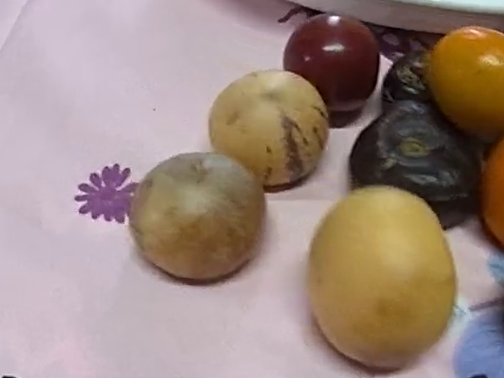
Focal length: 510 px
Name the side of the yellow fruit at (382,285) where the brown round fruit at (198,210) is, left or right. left
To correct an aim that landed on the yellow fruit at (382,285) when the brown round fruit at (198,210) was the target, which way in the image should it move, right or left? left
